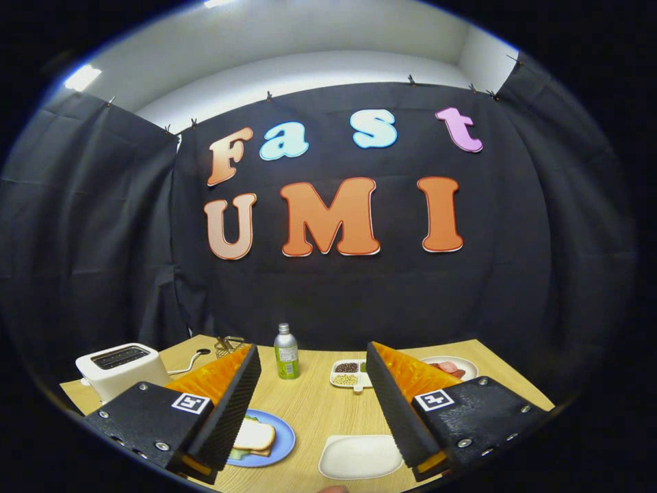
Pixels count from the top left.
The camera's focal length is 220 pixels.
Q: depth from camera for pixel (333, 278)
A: Approx. 808 mm.
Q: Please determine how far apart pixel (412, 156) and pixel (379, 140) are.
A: Approx. 141 mm.
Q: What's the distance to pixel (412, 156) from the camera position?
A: Approx. 712 mm.
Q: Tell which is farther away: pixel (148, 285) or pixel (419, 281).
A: Pixel (148, 285).
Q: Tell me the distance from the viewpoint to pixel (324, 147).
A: Approx. 793 mm.
